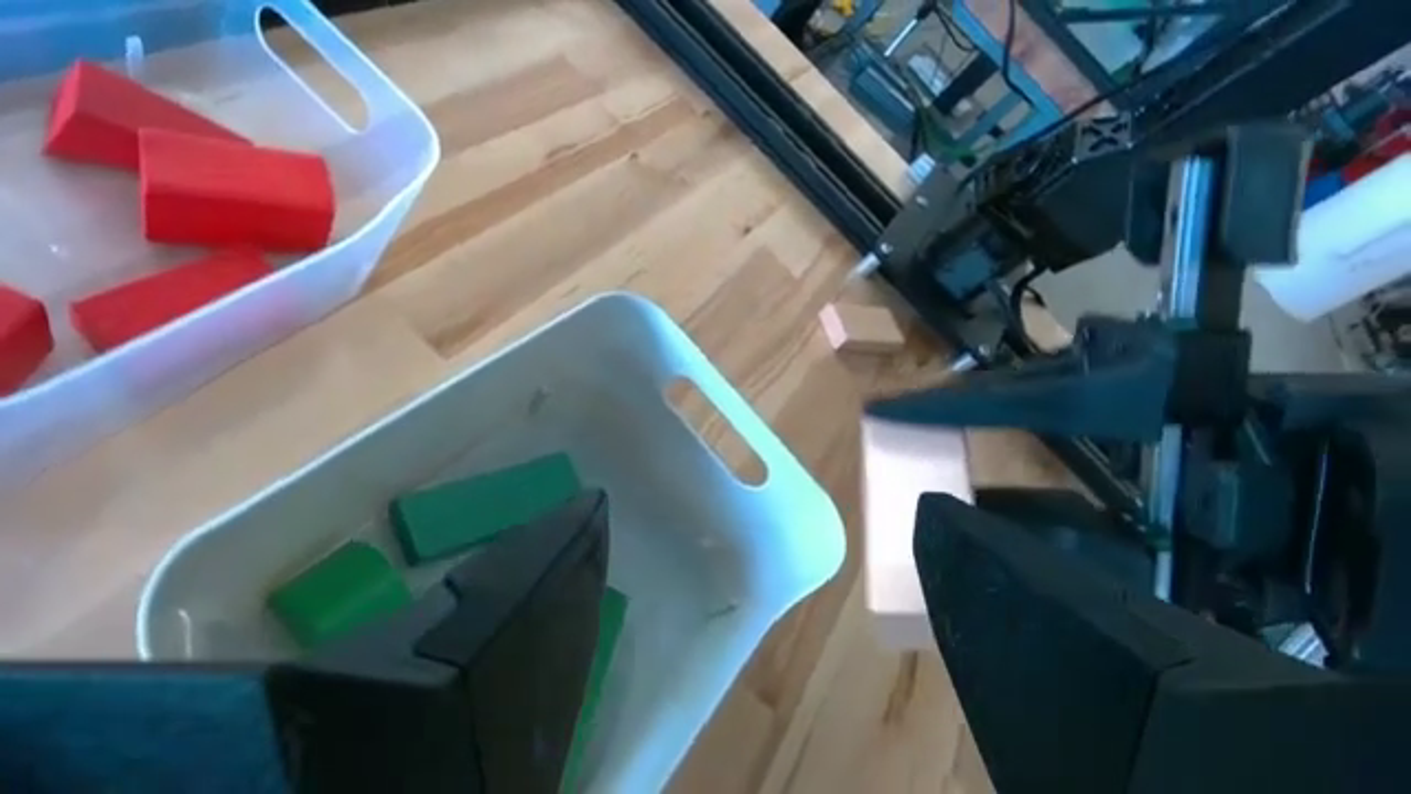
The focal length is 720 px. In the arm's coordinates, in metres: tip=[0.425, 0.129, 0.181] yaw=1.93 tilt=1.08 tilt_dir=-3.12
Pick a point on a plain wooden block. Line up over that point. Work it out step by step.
Plain wooden block: at (860, 327)
Spot straight below the gripper: (442, 747)
Offset right in the picture ≈ 0.215 m
Offset up in the picture ≈ 0.283 m
Picture right, in the arm's axes = (cos(yaw), sin(yaw)) = (cos(1.93), sin(1.93)) = (-0.352, 0.936)
Picture up, in the arm's axes = (-sin(yaw), cos(yaw)) = (-0.936, -0.352)
Move = offset right * picture right + offset up * picture up = 0.215 * (-0.352, 0.936) + 0.283 * (-0.936, -0.352) = (-0.341, 0.102) m
New position = tip + move = (0.425, 0.129) + (-0.341, 0.102) = (0.084, 0.231) m
Distance to move = sqrt((-0.341)^2 + 0.102^2) = 0.356 m
Already lined up (within 0.02 m)? 0.356 >= 0.02, so no
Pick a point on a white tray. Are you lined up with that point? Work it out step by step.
White tray: at (728, 548)
Spot straight below the gripper: (442, 747)
Offset right in the picture ≈ 0.102 m
Offset up in the picture ≈ 0.091 m
Picture right, in the arm's axes = (cos(yaw), sin(yaw)) = (cos(1.93), sin(1.93)) = (-0.352, 0.936)
Picture up, in the arm's axes = (-sin(yaw), cos(yaw)) = (-0.936, -0.352)
Move = offset right * picture right + offset up * picture up = 0.102 * (-0.352, 0.936) + 0.091 * (-0.936, -0.352) = (-0.121, 0.063) m
New position = tip + move = (0.425, 0.129) + (-0.121, 0.063) = (0.304, 0.192) m
Distance to move = sqrt((-0.121)^2 + 0.063^2) = 0.136 m
Lined up (within 0.02 m)? 0.136 >= 0.02, so no
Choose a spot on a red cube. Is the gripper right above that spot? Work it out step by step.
Red cube: at (232, 195)
Spot straight below the gripper: (442, 747)
Offset right in the picture ≈ -0.126 m
Offset up in the picture ≈ 0.168 m
Picture right, in the arm's axes = (cos(yaw), sin(yaw)) = (cos(1.93), sin(1.93)) = (-0.352, 0.936)
Picture up, in the arm's axes = (-sin(yaw), cos(yaw)) = (-0.936, -0.352)
Move = offset right * picture right + offset up * picture up = -0.126 * (-0.352, 0.936) + 0.168 * (-0.936, -0.352) = (-0.113, -0.177) m
New position = tip + move = (0.425, 0.129) + (-0.113, -0.177) = (0.312, -0.048) m
Distance to move = sqrt((-0.113)^2 + (-0.177)^2) = 0.210 m
Lined up (within 0.02 m)? 0.210 >= 0.02, so no
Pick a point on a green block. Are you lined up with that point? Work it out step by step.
Green block: at (448, 517)
Spot straight below the gripper: (442, 747)
Offset right in the picture ≈ -0.019 m
Offset up in the picture ≈ 0.074 m
Picture right, in the arm's axes = (cos(yaw), sin(yaw)) = (cos(1.93), sin(1.93)) = (-0.352, 0.936)
Picture up, in the arm's axes = (-sin(yaw), cos(yaw)) = (-0.936, -0.352)
Move = offset right * picture right + offset up * picture up = -0.019 * (-0.352, 0.936) + 0.074 * (-0.936, -0.352) = (-0.063, -0.044) m
New position = tip + move = (0.425, 0.129) + (-0.063, -0.044) = (0.362, 0.085) m
Distance to move = sqrt((-0.063)^2 + (-0.044)^2) = 0.077 m
Lined up (within 0.02 m)? 0.077 >= 0.02, so no
